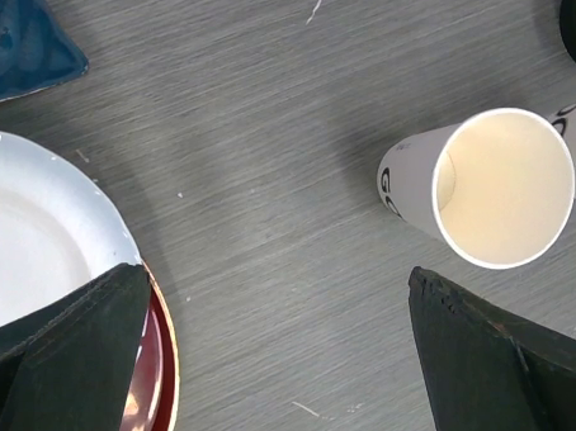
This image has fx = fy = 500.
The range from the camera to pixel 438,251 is 0.386 m.
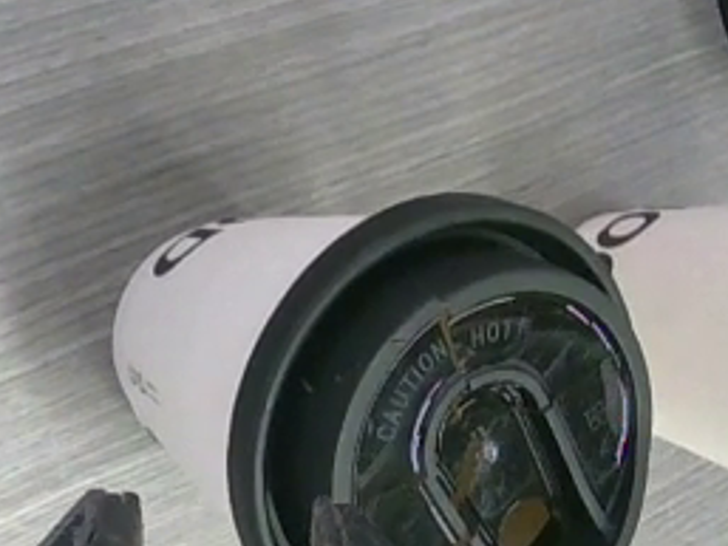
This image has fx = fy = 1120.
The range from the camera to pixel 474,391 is 0.196 m.
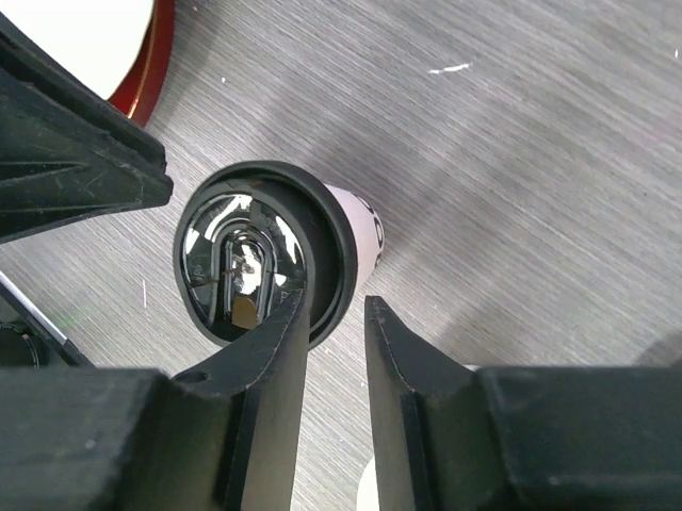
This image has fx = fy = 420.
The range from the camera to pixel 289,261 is 0.164 m.
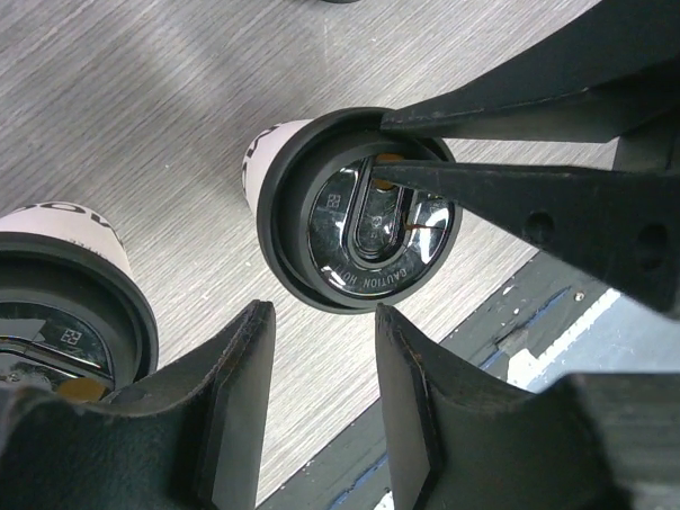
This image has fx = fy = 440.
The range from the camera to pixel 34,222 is 0.169 m.
